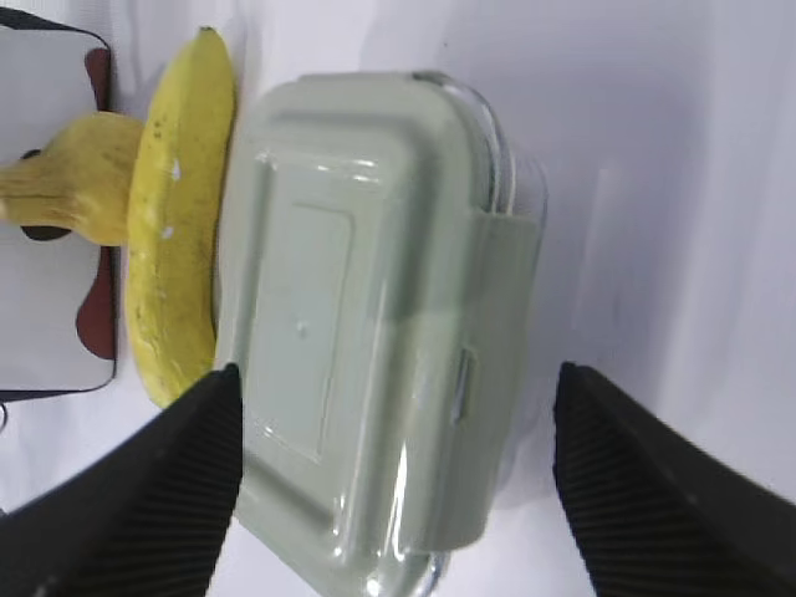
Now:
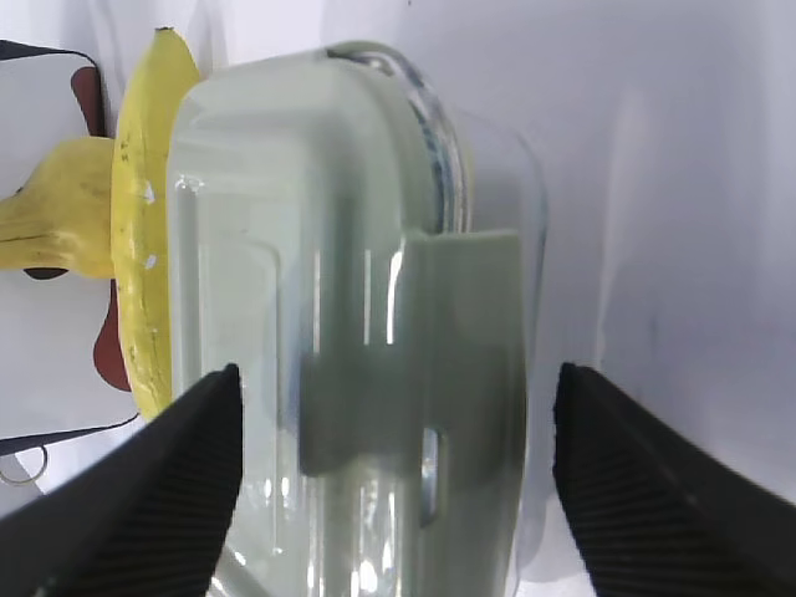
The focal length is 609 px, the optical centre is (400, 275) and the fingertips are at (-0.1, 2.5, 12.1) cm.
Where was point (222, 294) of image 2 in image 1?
[292, 246]
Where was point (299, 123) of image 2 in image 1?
[387, 124]
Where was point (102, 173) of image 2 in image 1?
[124, 147]
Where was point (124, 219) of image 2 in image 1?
[148, 191]
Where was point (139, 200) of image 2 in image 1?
[166, 175]
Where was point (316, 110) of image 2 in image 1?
[406, 116]
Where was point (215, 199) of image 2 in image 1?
[294, 175]
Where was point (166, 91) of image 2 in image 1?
[204, 82]
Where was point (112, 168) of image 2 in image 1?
[140, 143]
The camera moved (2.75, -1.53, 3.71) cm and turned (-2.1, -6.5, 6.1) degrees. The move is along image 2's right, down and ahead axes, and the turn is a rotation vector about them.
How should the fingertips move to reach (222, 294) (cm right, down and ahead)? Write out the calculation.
In image 1: (292, 246)
Lens distortion: small
Corrected for the turn = (292, 246) rotated by (2.1, 6.5, -6.1) degrees = (358, 232)
Parallax in x = 358 - 222 = 136 px
Pixels from centre = 358 - 400 = -42 px
Depth = (focal length * move right - pixels from centre * move ahead) / parallax = (609 * 2.75 - (-42) * 3.71) / 136 = (1674.75 - (-155.82)) / 136 = 1830.57 / 136 = 13.5 cm
Right of the camera = (x - centre x) * depth / focal length = (222 - 400) * 13.5 / 609 = -3.9 cm
Down from the camera = (y - centre y) * depth / focal length = (294 - 275) * 13.5 / 609 = 0.4 cm
Offset = (right, down, depth) - fingertips = (-3.9, 0.4, 13.5) - (-0.1, 2.5, 12.1) = (-3.8, -2.1, 1.4) cm
Is that point where the fingertips would close? no
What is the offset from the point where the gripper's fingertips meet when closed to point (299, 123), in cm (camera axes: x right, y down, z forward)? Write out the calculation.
In image 1: (387, 124)
Lens distortion: small
Corrected for the turn = (387, 124) rotated by (2.1, 6.5, -6.1) degrees = (439, 98)
Parallax in x = 439 - 299 = 140 px
Pixels from centre = 439 - 400 = 39 px
Depth = (focal length * move right - pixels from centre * move ahead) / parallax = (609 * 2.75 - 39 * 3.71) / 140 = (1674.75 - 144.69) / 140 = 1530.06 / 140 = 10.9 cm
Right of the camera = (x - centre x) * depth / focal length = (299 - 400) * 10.9 / 609 = -1.8 cm
Down from the camera = (y - centre y) * depth / focal length = (123 - 275) * 10.9 / 609 = -2.7 cm
Offset = (right, down, depth) - fingertips = (-1.8, -2.7, 10.9) - (-0.1, 2.5, 12.1) = (-1.7, -5.2, -1.2) cm
Is that point where the fingertips would close? no
